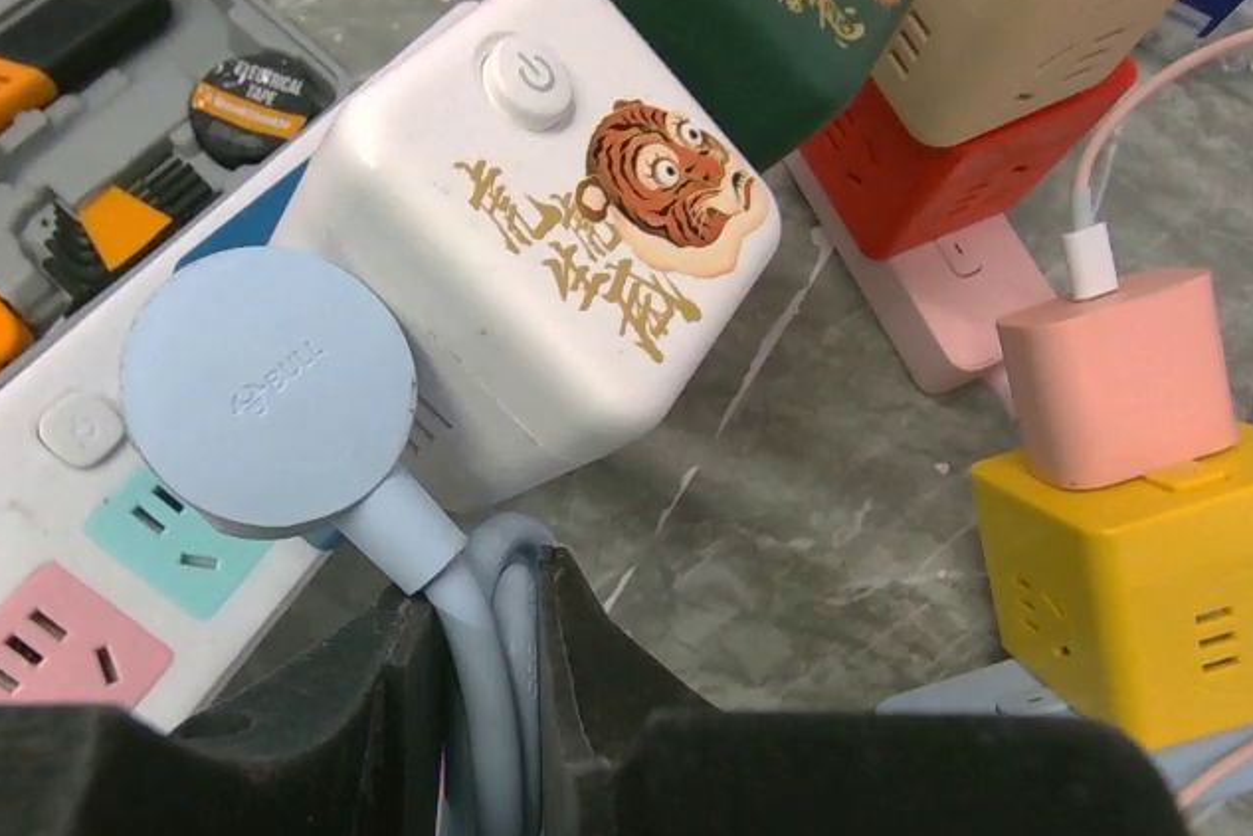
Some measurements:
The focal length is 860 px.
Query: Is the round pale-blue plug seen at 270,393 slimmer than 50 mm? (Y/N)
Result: Y.
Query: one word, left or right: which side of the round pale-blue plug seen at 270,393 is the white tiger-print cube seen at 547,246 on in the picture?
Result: right
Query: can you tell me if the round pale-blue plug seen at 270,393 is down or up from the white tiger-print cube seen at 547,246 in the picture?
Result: down
